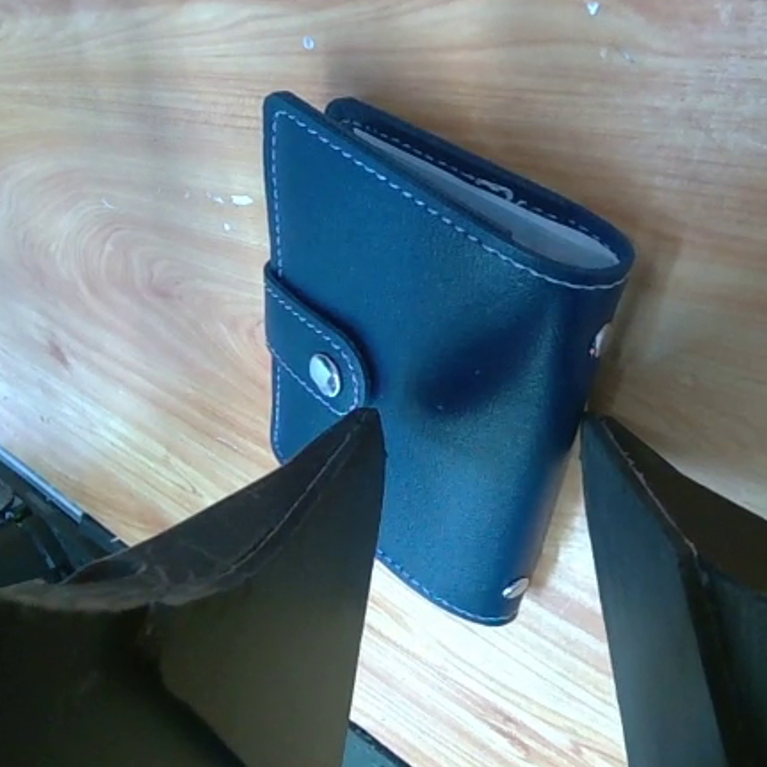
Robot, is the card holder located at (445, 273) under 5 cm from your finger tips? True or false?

true

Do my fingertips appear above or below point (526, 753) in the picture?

above

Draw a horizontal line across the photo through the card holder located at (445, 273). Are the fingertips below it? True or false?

true

